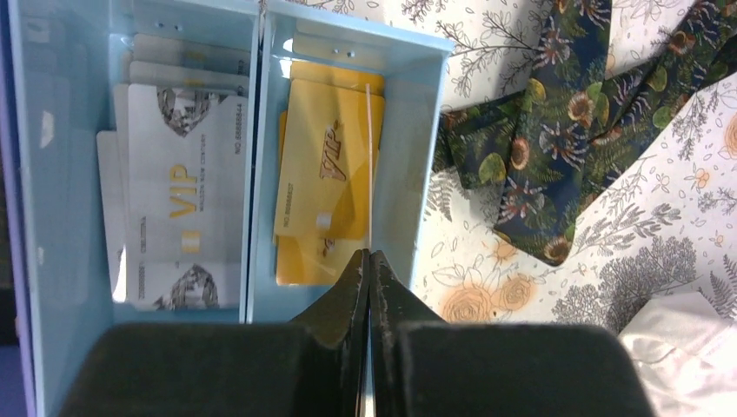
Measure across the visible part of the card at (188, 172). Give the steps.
True size ~ 11.2 cm
Endpoints: (186, 307), (190, 89)
Size in the image = sqrt((190 - 186)**2 + (307 - 89)**2) = 218 px
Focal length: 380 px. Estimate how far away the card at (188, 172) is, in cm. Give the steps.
Distance = focal length * true size / size in the image = 380 * 11.2 / 218 = 19.5 cm
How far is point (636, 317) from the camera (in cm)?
29.6
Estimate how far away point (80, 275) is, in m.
0.164
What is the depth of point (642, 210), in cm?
29.9
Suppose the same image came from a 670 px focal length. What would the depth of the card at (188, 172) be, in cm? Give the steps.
Distance = focal length * true size / size in the image = 670 * 11.2 / 218 = 34.4 cm
